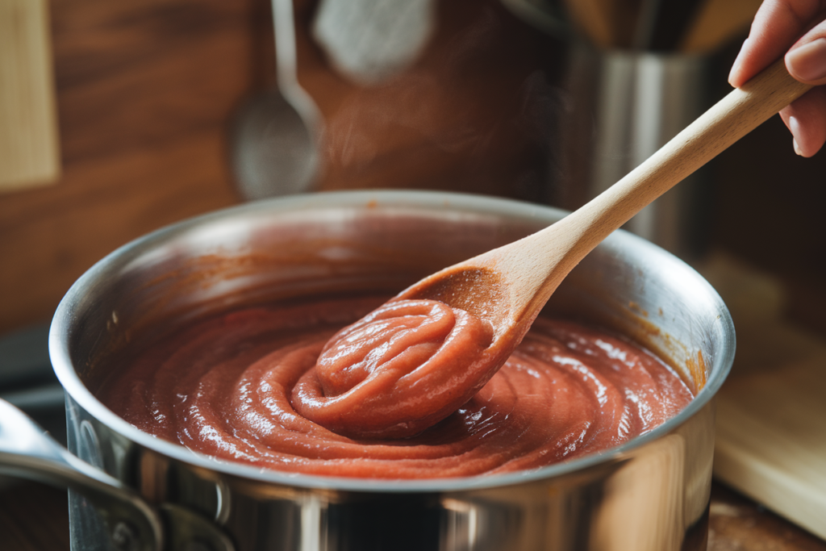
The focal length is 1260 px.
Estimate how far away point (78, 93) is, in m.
0.585
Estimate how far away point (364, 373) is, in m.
0.391
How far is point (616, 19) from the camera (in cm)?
56.4
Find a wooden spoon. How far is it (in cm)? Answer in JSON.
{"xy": [576, 235], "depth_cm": 39.1}
